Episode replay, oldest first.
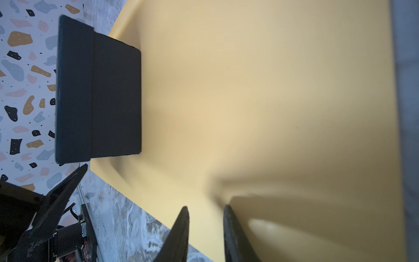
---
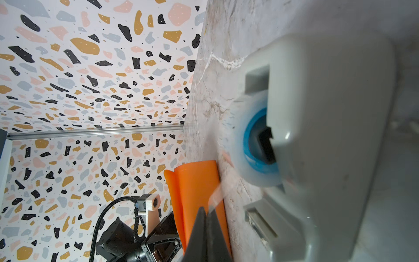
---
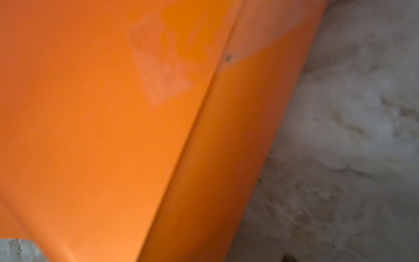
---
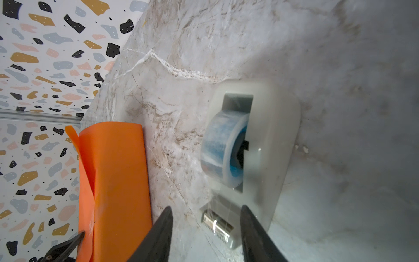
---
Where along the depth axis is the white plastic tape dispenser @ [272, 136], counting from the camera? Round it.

9 cm

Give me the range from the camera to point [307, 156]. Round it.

11 cm

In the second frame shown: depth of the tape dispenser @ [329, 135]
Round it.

6 cm

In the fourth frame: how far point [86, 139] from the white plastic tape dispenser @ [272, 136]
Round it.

27 cm

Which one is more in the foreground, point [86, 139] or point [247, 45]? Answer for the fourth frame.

point [247, 45]

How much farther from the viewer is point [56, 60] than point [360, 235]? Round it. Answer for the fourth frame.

36 cm

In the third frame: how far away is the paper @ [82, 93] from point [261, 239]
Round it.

10 cm

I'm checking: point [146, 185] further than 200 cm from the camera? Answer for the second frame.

no

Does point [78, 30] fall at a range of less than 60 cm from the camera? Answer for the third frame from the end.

yes

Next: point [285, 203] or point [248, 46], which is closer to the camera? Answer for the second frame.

point [285, 203]

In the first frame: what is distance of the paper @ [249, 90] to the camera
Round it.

8 cm

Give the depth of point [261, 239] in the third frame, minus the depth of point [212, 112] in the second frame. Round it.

-21 cm

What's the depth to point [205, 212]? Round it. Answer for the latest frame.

12 cm

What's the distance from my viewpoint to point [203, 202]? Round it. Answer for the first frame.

11 cm

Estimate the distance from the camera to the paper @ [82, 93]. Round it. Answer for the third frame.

7 cm

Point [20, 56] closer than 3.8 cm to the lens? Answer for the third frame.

no

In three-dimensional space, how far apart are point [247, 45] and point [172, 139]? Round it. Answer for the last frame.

15 cm

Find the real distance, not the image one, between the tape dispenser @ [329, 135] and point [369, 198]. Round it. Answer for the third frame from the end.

4 cm

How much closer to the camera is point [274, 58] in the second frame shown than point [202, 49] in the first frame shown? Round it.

4 cm

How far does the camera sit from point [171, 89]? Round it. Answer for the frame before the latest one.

6 cm

